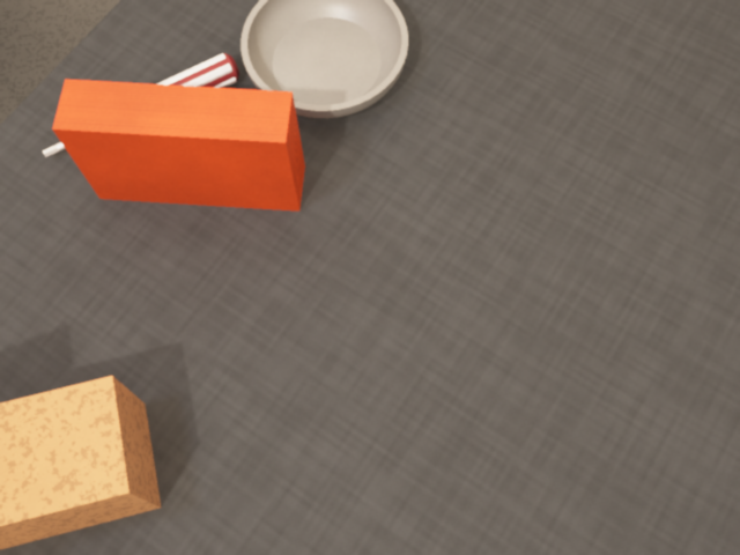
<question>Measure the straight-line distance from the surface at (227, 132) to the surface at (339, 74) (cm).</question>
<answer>15 centimeters.</answer>
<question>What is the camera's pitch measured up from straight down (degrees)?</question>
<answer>22 degrees.</answer>
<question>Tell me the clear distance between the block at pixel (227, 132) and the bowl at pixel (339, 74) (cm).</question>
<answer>3 centimeters.</answer>
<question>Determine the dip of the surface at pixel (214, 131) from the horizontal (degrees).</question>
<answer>0 degrees.</answer>
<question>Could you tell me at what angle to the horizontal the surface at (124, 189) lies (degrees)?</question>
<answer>90 degrees.</answer>
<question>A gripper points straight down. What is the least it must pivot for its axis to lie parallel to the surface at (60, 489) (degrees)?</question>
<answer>90 degrees.</answer>
